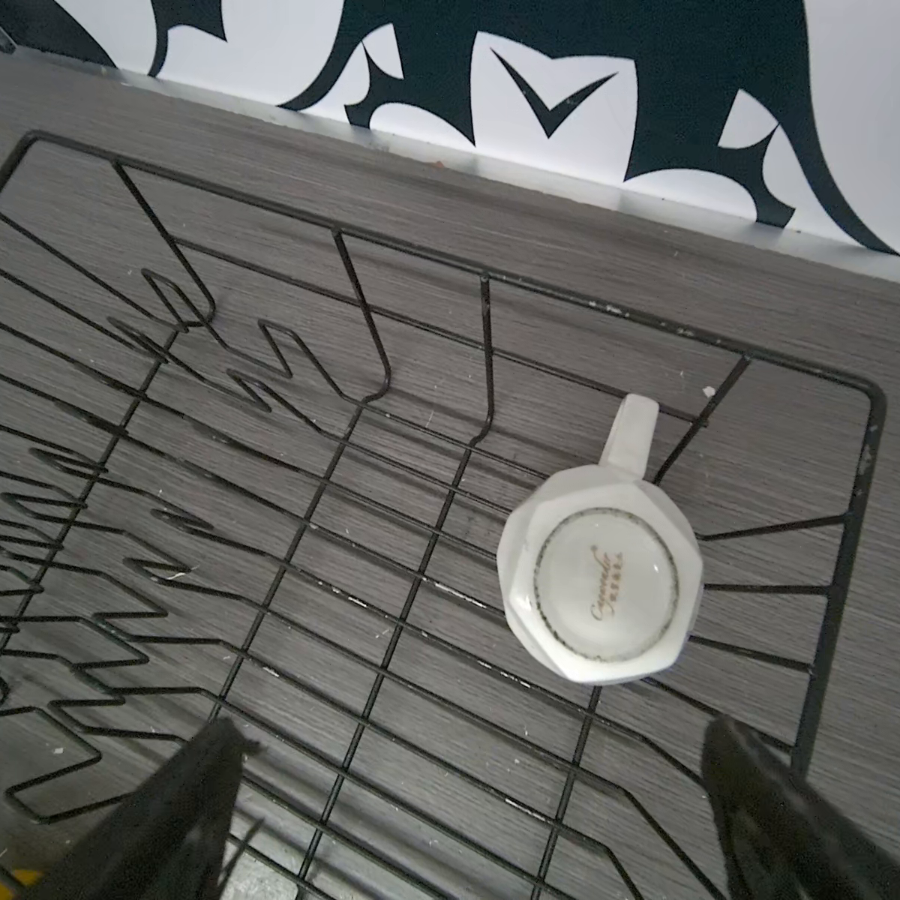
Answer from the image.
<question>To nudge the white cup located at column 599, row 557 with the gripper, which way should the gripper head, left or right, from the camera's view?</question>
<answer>right</answer>
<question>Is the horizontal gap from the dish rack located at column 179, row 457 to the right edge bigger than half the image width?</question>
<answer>yes</answer>
